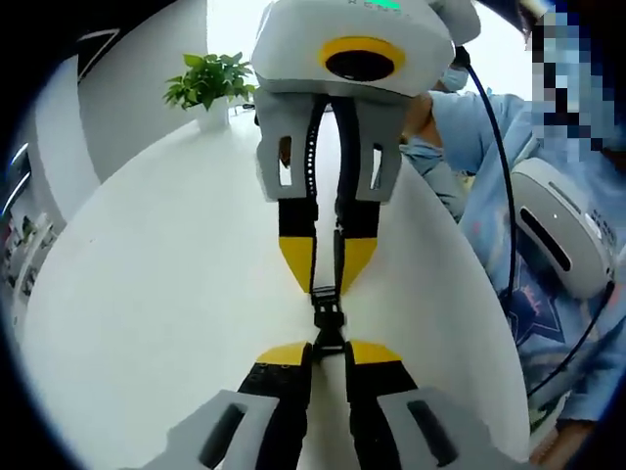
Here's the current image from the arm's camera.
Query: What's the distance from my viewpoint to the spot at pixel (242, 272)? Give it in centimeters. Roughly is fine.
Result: Depth: 17 cm.
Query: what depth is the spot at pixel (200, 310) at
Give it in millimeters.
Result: About 141 mm.
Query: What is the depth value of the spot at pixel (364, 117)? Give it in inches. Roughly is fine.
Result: Depth: 4 in.
